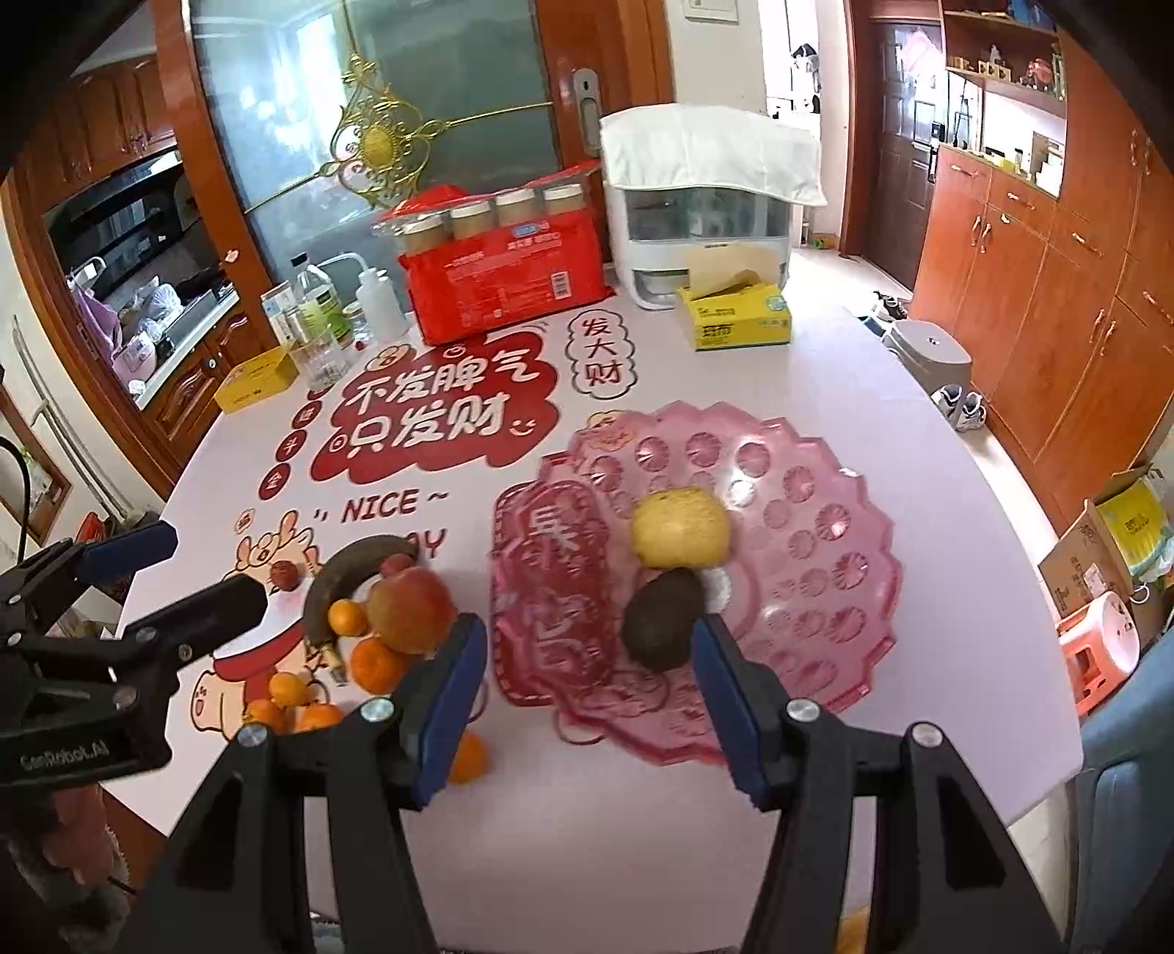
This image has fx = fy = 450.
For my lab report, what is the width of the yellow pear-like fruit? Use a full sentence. Edge to edge, the yellow pear-like fruit spans 2.8 inches.
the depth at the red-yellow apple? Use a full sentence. The red-yellow apple is at a depth of 11.4 inches.
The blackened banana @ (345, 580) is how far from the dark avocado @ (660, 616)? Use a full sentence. A string stretched from the dark avocado to the blackened banana would measure 10.8 inches.
